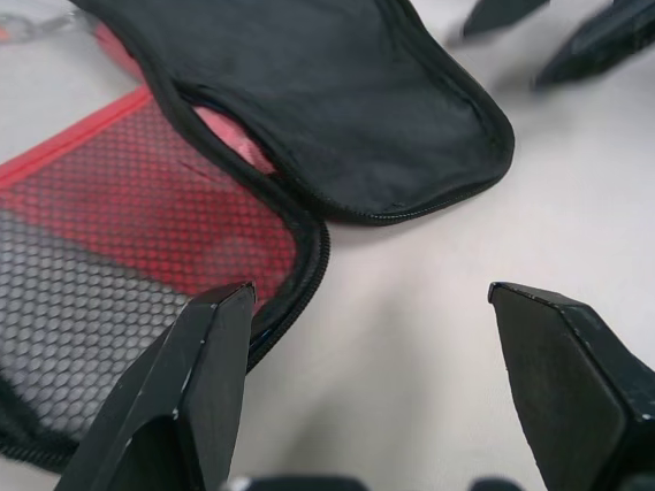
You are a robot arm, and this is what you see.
the surface at column 261, row 91/the surface at column 188, row 119 farther from lens = surface at column 261, row 91
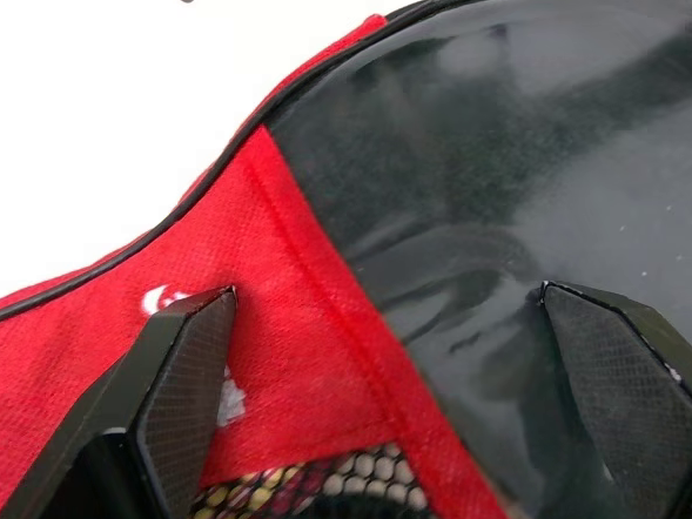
the surface at column 672, row 368/the surface at column 532, row 499 farther from lens = surface at column 532, row 499
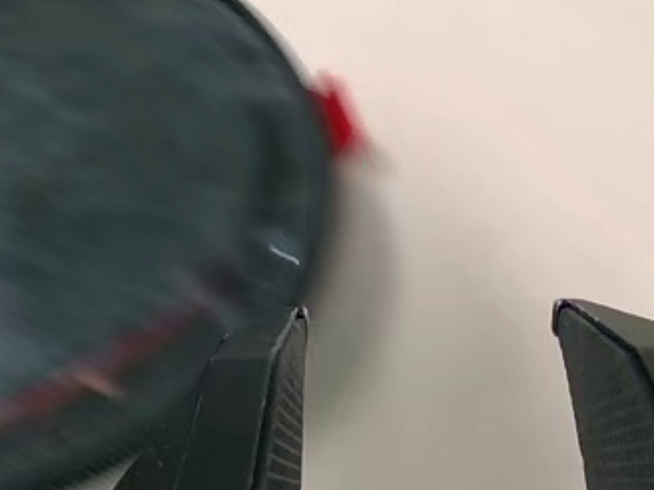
the surface at column 194, row 425/the surface at column 14, row 479 farther from lens = surface at column 14, row 479
